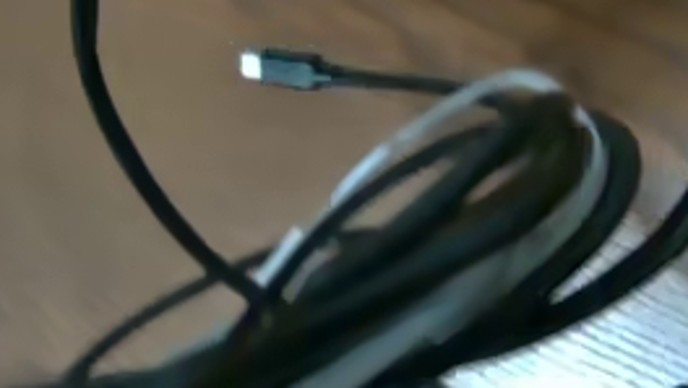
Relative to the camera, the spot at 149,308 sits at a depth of 35.7 cm.
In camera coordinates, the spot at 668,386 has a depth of 23.4 cm.
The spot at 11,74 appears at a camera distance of 40.6 cm.
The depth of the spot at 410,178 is 27.9 cm.
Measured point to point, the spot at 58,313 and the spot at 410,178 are 20.3 cm apart.
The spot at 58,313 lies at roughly 39.4 cm from the camera.
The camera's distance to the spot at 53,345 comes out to 39.8 cm.
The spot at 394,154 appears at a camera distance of 28.1 cm.
